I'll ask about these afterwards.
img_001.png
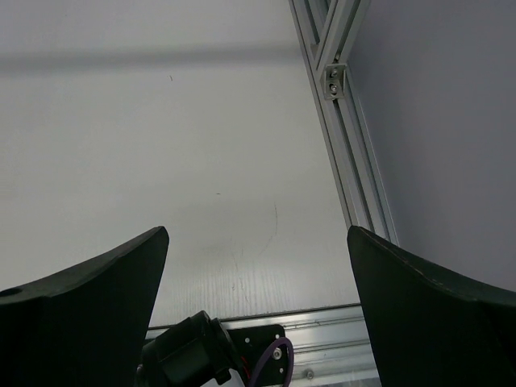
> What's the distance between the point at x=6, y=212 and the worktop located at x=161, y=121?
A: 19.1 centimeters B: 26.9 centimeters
B: 26.9 centimeters
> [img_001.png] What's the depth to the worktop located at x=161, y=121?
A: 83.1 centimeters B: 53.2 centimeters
B: 53.2 centimeters
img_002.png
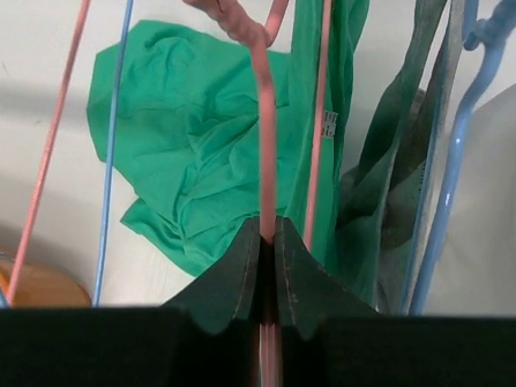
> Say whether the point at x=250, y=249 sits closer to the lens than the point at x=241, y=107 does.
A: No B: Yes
B: Yes
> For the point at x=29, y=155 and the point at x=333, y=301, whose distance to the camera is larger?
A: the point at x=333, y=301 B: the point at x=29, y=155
B: the point at x=29, y=155
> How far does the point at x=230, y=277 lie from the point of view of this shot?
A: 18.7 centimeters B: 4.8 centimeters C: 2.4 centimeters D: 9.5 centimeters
D: 9.5 centimeters
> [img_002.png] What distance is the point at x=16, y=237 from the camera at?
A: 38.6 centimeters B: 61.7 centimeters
B: 61.7 centimeters
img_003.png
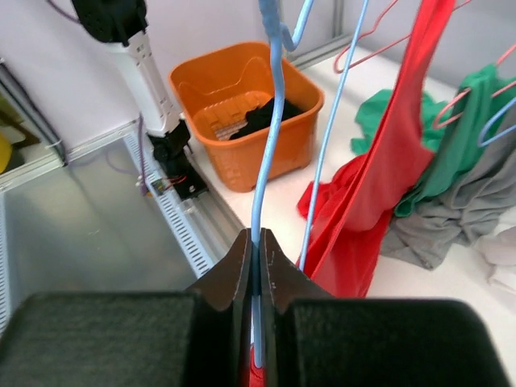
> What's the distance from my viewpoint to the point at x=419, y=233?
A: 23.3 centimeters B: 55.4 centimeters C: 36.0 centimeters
B: 55.4 centimeters
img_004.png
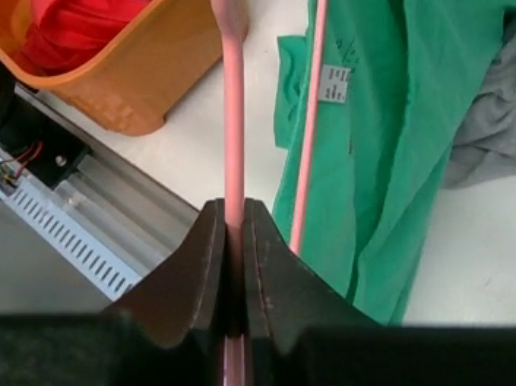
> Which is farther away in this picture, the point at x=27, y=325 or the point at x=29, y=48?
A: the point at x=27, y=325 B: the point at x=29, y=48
B: the point at x=29, y=48
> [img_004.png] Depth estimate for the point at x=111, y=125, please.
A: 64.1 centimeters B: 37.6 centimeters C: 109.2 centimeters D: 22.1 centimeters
A: 64.1 centimeters
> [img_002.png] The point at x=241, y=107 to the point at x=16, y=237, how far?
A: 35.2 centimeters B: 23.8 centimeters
A: 35.2 centimeters
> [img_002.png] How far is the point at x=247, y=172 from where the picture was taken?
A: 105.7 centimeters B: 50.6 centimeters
B: 50.6 centimeters
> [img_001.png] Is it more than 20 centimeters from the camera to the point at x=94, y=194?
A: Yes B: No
A: Yes
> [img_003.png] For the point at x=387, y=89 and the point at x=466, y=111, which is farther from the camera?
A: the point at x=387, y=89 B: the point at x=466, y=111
A: the point at x=387, y=89
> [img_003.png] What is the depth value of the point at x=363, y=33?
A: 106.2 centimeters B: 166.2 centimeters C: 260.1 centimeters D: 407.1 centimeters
A: 106.2 centimeters
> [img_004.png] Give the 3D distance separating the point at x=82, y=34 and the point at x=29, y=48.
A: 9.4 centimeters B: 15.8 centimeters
A: 9.4 centimeters
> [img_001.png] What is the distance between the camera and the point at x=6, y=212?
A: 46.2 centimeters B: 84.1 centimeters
A: 46.2 centimeters
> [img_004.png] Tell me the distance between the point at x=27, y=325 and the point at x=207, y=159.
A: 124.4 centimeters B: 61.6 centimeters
B: 61.6 centimeters
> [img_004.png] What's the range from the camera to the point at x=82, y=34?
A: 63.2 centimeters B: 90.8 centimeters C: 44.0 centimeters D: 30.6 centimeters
A: 63.2 centimeters
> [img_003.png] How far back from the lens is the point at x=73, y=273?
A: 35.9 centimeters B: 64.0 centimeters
B: 64.0 centimeters
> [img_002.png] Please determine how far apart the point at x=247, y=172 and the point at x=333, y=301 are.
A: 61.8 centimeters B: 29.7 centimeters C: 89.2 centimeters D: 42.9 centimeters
D: 42.9 centimeters
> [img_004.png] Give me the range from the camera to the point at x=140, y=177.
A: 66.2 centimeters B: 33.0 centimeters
A: 66.2 centimeters
